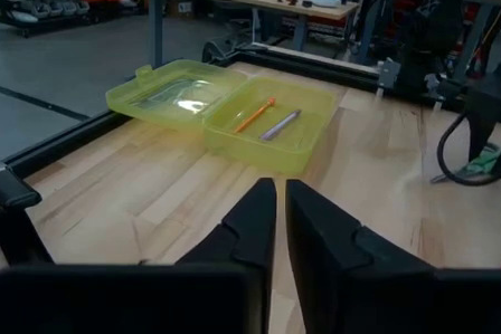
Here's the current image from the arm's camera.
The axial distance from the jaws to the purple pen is 15.0 inches.
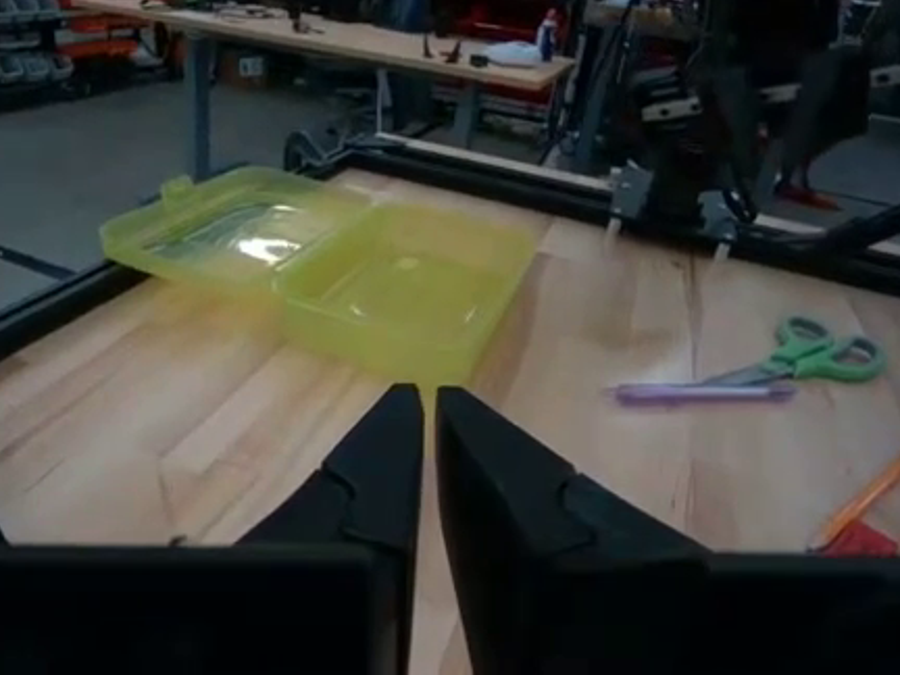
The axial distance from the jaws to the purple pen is 11.5 inches.
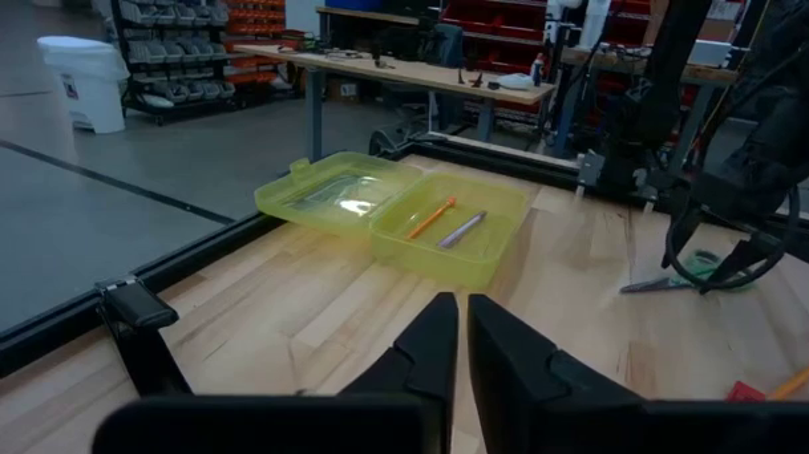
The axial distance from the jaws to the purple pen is 15.0 inches.
